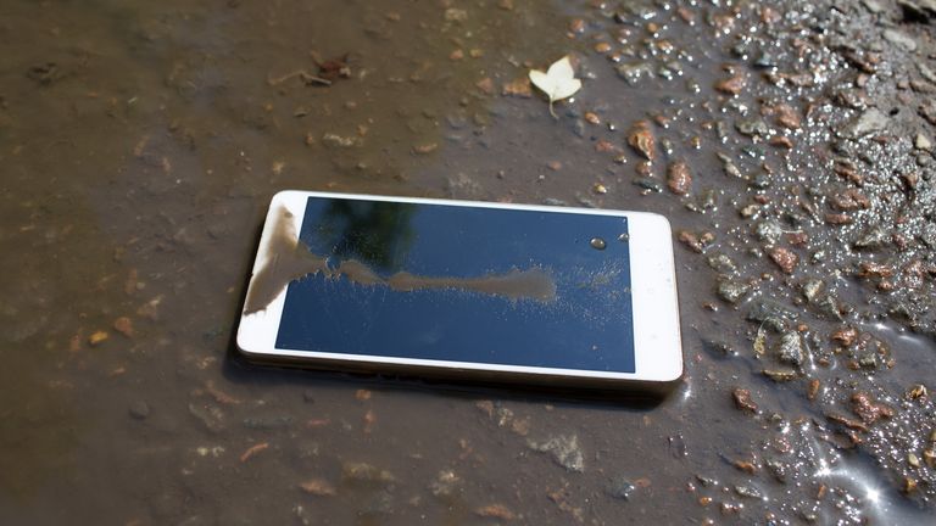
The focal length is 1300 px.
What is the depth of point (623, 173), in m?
0.468
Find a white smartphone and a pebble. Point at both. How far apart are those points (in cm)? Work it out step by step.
White smartphone: pixel (463, 290), depth ~ 42.4 cm
Pebble: pixel (562, 451), depth ~ 41.2 cm
Offset in the image plane ~ 6.0 cm
Depth offset = 42.4 - 41.2 = 1.2 cm
Distance = sqrt(offset in the image plane**2 + depth offset**2) = sqrt(6.0**2 + 1.2**2) = 6.1 cm
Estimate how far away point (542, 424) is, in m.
0.416
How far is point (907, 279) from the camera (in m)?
0.445
